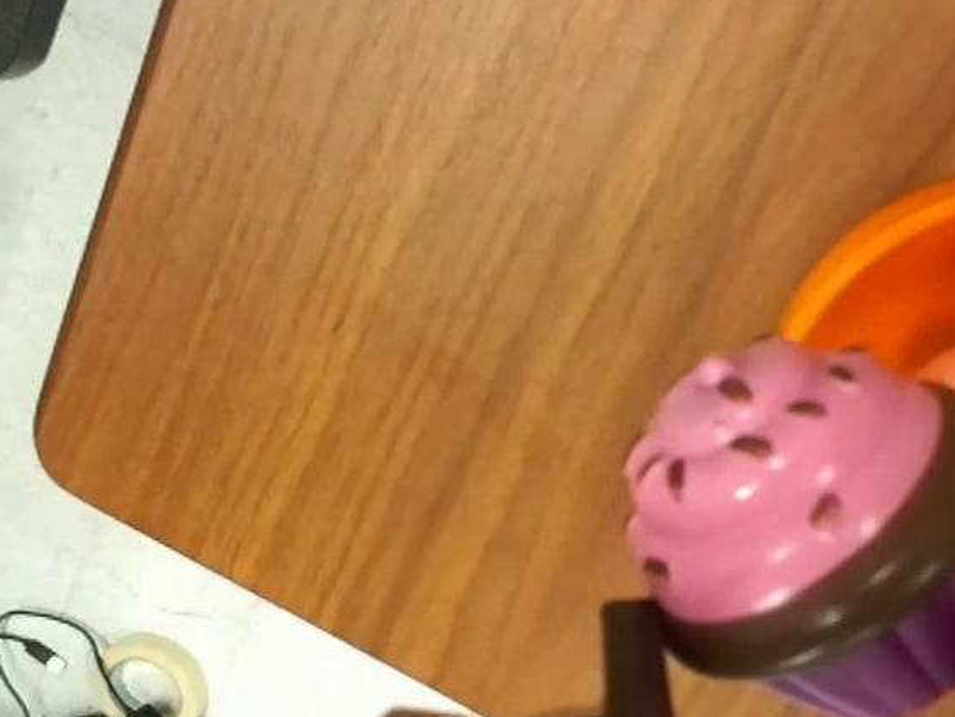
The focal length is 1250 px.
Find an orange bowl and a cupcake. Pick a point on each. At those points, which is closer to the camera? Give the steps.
Orange bowl: pixel (906, 293), depth ~ 22.3 cm
Cupcake: pixel (814, 466), depth ~ 15.0 cm
Depths: 15.0 < 22.3
Answer: cupcake
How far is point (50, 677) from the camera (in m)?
1.27
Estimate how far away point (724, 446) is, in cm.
15.5
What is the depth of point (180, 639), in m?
1.24
